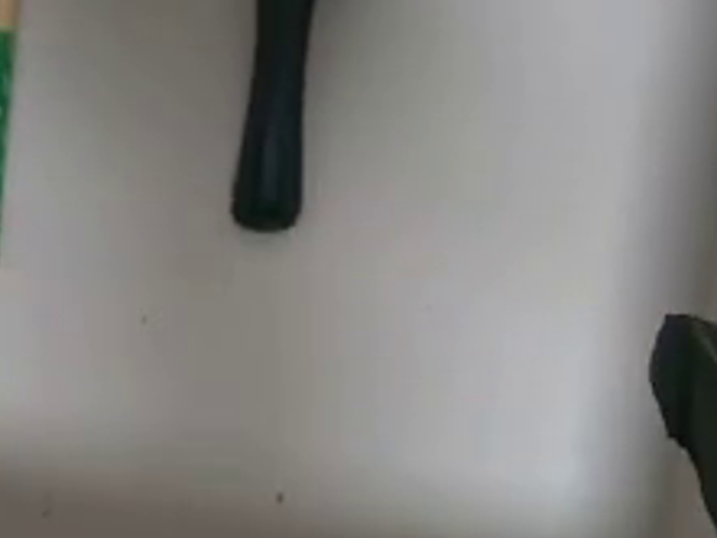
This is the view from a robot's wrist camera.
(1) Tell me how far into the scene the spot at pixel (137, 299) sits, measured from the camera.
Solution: It's roughly 34.6 centimeters from the lens.
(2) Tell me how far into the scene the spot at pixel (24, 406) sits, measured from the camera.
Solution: It's roughly 33.6 centimeters from the lens.
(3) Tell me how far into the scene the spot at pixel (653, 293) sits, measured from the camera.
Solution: It's roughly 36.5 centimeters from the lens.
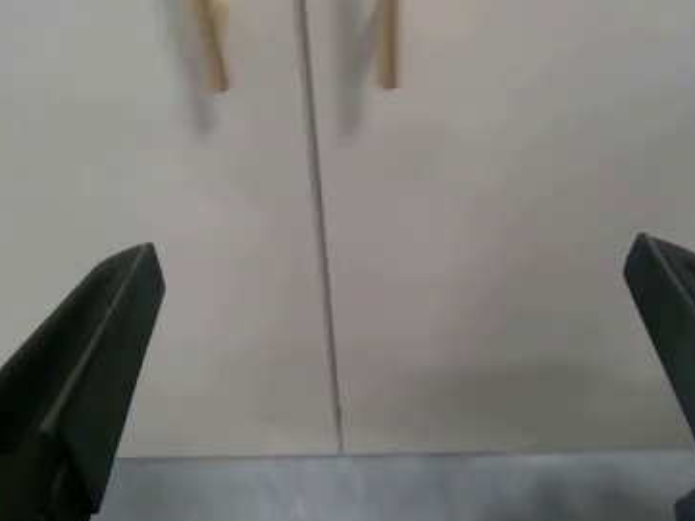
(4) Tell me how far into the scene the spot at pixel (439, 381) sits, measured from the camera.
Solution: It's roughly 57.8 centimeters from the lens.
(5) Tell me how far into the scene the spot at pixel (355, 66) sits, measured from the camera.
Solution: It's roughly 33.1 centimeters from the lens.
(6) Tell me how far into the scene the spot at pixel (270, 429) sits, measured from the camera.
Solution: It's roughly 64.0 centimeters from the lens.
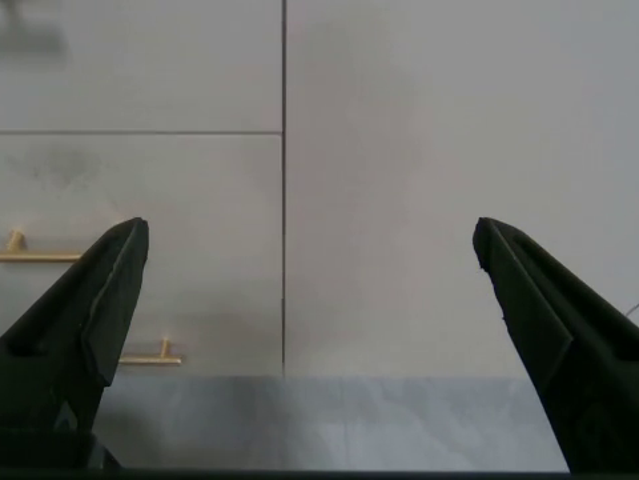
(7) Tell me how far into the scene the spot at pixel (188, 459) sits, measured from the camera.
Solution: It's roughly 68.3 centimeters from the lens.
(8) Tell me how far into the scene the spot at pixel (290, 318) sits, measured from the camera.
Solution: It's roughly 57.8 centimeters from the lens.
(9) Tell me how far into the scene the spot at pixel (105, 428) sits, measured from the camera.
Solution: It's roughly 70.4 centimeters from the lens.
